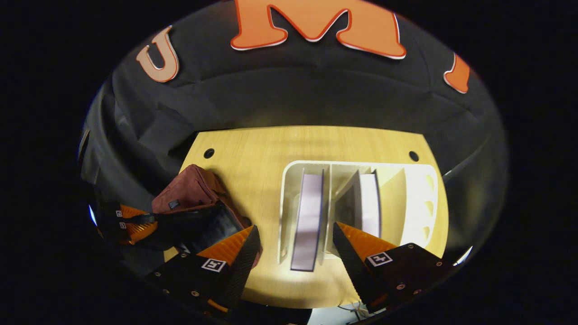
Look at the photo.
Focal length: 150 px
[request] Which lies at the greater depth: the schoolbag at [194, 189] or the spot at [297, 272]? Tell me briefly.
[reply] The more distant is the schoolbag at [194, 189].
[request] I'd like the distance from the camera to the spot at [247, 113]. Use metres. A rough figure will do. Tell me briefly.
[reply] Around 0.46 m.
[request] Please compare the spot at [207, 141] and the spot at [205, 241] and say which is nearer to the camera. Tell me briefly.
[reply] The spot at [205, 241] is closer to the camera.
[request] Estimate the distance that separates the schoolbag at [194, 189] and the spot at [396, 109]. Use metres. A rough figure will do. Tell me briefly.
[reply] The distance is about 0.68 m.
